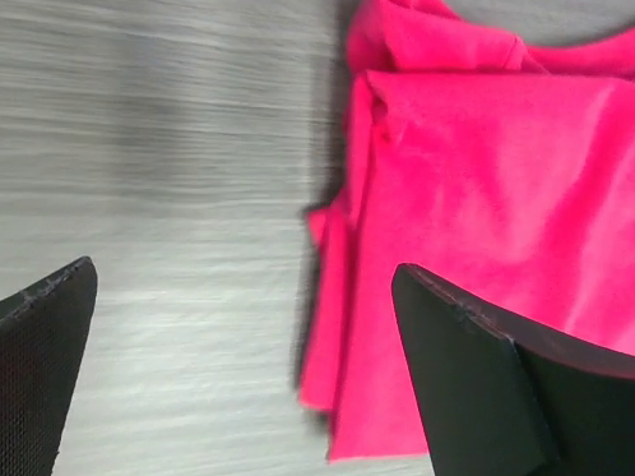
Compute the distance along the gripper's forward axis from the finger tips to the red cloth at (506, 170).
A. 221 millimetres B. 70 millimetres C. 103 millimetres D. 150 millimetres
B
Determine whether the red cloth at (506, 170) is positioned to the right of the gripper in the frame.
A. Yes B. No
A
